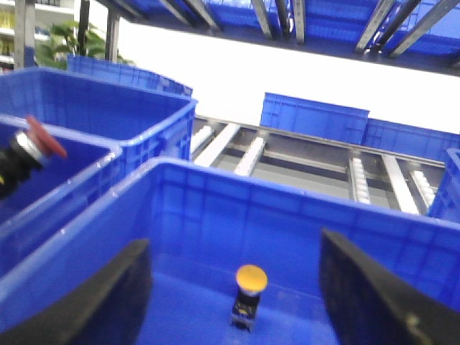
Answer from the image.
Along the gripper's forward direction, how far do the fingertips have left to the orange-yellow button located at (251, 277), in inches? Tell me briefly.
Still 10.2 inches.
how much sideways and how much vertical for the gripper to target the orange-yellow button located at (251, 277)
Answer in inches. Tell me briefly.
Shift it 1.0 inches right and 8.2 inches down.
